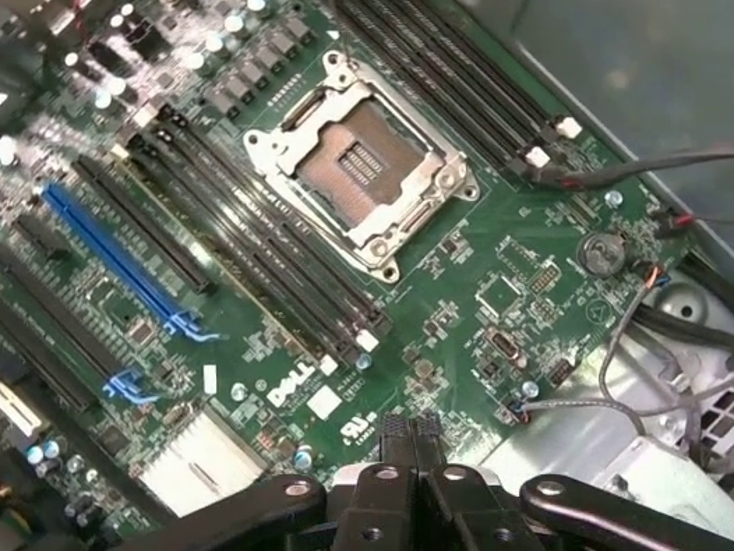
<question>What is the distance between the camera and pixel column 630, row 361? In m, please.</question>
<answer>Approx. 0.277 meters</answer>
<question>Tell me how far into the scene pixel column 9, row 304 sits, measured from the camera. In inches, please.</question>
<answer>Approx. 10.9 inches</answer>
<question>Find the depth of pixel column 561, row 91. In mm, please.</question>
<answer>Approx. 261 millimeters</answer>
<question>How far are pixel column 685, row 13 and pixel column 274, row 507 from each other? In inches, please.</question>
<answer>Approx. 7.2 inches</answer>
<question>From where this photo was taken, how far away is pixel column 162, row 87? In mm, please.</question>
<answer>Approx. 276 millimeters</answer>
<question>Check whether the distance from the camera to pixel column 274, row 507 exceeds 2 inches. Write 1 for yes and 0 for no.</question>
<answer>1</answer>
